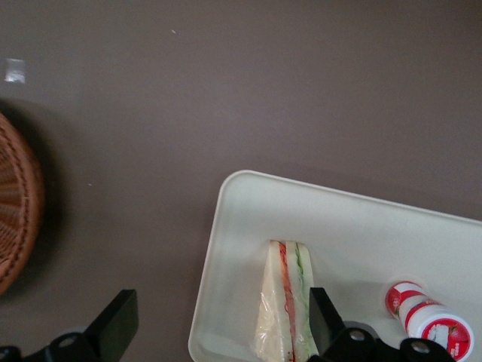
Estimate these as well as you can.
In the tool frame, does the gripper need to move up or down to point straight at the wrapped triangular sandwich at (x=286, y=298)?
down

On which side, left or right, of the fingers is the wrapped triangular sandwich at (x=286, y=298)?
right

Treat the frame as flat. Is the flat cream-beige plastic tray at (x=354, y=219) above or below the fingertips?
above

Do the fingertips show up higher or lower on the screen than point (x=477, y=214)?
lower

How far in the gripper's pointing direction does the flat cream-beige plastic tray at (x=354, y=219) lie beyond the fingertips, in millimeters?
190

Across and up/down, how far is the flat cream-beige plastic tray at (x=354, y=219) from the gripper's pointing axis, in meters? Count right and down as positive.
[+0.148, +0.020]

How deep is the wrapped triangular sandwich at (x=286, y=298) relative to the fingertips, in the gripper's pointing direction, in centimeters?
13.4

